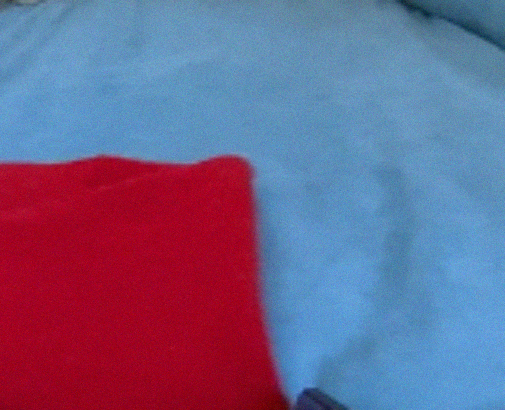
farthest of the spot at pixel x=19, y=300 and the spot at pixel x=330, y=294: the spot at pixel x=330, y=294
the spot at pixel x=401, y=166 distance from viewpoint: 282 millimeters
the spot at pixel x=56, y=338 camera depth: 144 millimeters
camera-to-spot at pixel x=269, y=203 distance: 248 millimeters
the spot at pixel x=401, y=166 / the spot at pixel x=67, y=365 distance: 209 millimeters
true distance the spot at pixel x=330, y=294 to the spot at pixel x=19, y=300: 109 millimeters
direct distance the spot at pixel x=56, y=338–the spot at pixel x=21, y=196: 97 millimeters
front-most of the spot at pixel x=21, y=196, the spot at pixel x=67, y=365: the spot at pixel x=67, y=365
